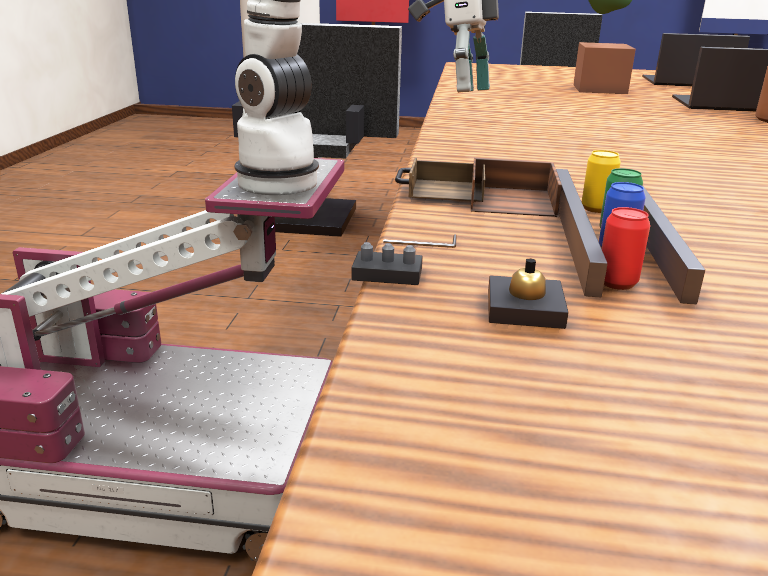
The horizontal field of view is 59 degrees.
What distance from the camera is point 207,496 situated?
142.3 centimetres

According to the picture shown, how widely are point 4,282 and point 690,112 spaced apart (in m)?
2.77

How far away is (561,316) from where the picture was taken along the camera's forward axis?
0.96m

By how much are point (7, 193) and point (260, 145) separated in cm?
320.8

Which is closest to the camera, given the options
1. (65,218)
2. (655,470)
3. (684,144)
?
(655,470)

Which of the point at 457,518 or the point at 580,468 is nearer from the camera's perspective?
the point at 457,518

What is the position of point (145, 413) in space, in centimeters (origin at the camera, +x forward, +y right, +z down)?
(161.9, -56.7, 29.8)

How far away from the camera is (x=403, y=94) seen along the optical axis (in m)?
5.70

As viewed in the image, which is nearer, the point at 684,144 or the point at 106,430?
the point at 106,430

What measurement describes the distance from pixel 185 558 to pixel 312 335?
3.429ft

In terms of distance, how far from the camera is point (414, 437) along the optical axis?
0.74 meters

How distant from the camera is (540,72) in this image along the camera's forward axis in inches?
133.17

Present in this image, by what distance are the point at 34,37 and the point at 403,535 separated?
4927mm

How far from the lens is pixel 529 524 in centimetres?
62.9

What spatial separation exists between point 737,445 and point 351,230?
2796mm

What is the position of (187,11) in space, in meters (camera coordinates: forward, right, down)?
(5.638, -1.625, -2.287)

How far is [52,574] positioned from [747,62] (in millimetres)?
2679

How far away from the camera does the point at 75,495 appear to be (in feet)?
4.83

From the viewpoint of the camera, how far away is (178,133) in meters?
5.29

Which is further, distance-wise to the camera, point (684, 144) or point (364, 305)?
point (684, 144)

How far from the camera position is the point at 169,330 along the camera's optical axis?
2.47 meters

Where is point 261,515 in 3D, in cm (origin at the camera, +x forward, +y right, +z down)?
(143.0, -25.7, 47.7)

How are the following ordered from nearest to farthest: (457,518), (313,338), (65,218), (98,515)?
(457,518)
(98,515)
(313,338)
(65,218)
